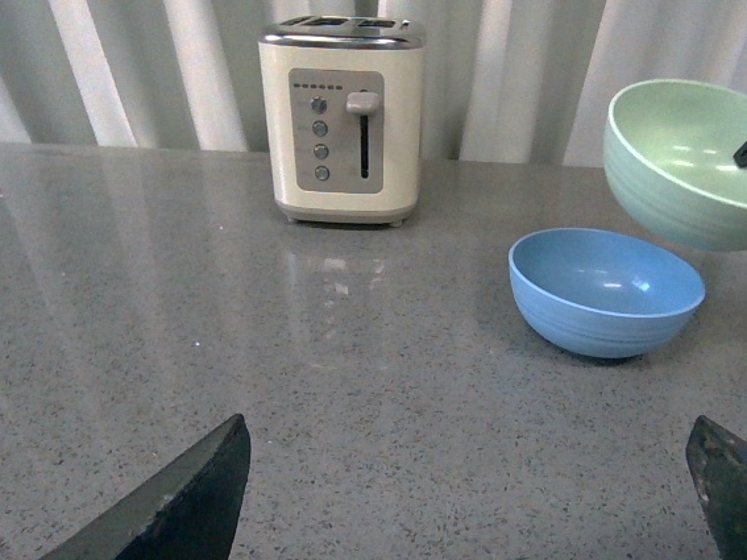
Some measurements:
What is the forward (approach-axis) distance from the jaw tips to the toaster at x=343, y=78 in meters? 0.436
is the toaster at x=343, y=78 on the gripper's right side
True or false? False
In the end effector frame, what up/down move lines me up with the toaster at x=343, y=78 in meters? up by 0.026
